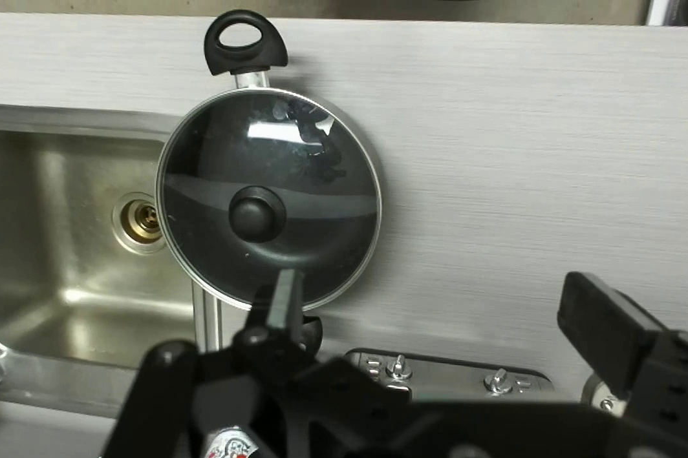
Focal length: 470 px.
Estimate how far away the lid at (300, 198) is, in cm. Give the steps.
Real size ≈ 23.7 cm
Edge pixels: (157, 196), (380, 200)
Apparent size = sqrt((380 - 157)^2 + (200 - 196)^2) = 223 px
Distance from the camera = focal length * real size / apparent size = 470 * 23.7 / 223 = 50.0 cm
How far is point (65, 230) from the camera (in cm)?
78.5
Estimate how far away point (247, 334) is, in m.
0.115
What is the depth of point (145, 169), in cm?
72.1
